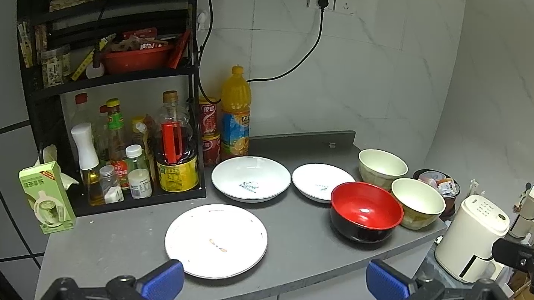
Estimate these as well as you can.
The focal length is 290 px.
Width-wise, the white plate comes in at 7.8 inches.
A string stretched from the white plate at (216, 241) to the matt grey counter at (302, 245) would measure 6.7 inches.
